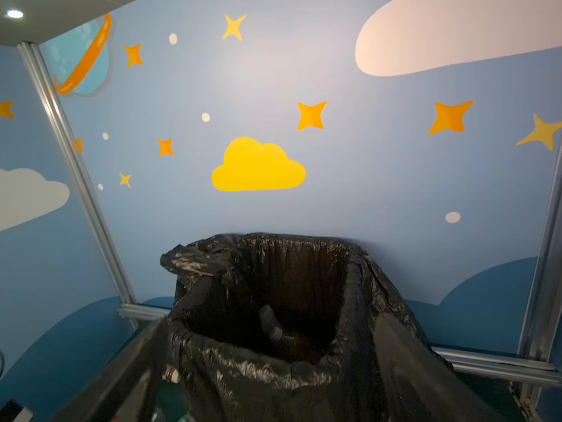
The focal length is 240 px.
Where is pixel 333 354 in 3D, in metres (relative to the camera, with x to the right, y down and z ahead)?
(0.066, 0.172, 0.322)

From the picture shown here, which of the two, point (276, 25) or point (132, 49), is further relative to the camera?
point (132, 49)

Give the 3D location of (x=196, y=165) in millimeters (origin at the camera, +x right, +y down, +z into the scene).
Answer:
(-220, -111, 590)

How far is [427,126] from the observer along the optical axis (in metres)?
0.45

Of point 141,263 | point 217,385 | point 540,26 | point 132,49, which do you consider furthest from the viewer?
point 141,263

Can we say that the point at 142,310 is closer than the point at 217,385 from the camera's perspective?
No

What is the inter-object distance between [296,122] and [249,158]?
5.20 inches

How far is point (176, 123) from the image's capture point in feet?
1.80

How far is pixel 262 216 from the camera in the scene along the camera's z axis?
1.997 ft

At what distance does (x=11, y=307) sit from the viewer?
568 millimetres

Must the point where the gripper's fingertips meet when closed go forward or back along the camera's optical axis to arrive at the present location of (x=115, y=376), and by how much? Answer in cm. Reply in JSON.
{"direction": "back", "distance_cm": 2.9}

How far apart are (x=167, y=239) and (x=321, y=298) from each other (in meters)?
0.48

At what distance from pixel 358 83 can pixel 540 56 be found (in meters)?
0.26

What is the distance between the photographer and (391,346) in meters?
0.09

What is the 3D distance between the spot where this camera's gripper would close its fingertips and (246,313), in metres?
0.50

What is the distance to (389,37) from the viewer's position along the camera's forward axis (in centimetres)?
40.1

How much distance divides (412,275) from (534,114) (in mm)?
355

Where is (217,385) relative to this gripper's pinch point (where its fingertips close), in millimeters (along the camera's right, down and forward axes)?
(-79, 172, 228)

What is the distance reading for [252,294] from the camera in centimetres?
58.0

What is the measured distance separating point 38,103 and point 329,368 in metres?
0.90

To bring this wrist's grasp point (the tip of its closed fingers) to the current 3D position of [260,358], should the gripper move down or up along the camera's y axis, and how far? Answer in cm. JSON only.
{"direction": "down", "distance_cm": 13.5}

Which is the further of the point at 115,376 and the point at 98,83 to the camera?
the point at 98,83

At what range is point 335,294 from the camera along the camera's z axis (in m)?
0.55

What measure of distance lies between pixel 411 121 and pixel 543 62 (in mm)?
185

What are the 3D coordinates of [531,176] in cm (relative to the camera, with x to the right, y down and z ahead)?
(44.0, -5.8, 44.8)

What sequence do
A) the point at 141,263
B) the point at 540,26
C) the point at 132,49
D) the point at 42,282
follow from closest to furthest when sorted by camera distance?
the point at 540,26, the point at 132,49, the point at 42,282, the point at 141,263

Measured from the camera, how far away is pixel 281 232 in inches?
24.26
